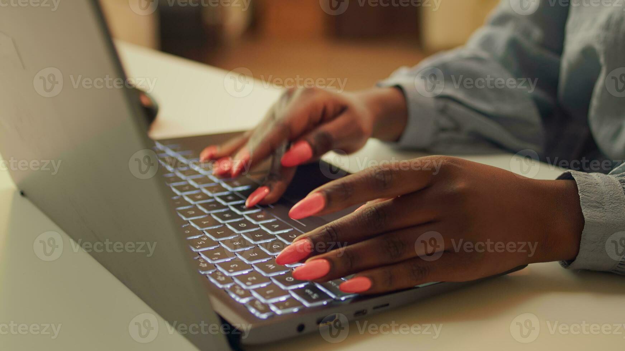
**Looking at this photo, what's the depth of the laptop keyboard @ (238, 238)? In m, please. A rough figure will do.**
roughly 0.81 m

**I'd like the distance from the camera to the surface at (602, 98). In m, please. A rough figure will do.**
roughly 1.04 m

**Distance between the surface at (421, 225) and the laptop keyboard @ (238, 238) please
In m, please. A rough figure will do.**
roughly 0.18 m

**The surface at (416, 166) is how far from the camera? In m, please. A rough figure will do.**
roughly 0.77 m

**Tell me the distance from the camera to the surface at (421, 225). In m, please. A rough figure will do.**
roughly 0.77 m

**How far away from the viewer does the surface at (598, 255) sit? In m, please. A rough figure will do.**
roughly 0.79 m

**I'd like to know the distance between the surface at (598, 255) and the surface at (416, 166). In m, please. A rough figure will do.**
roughly 0.20 m

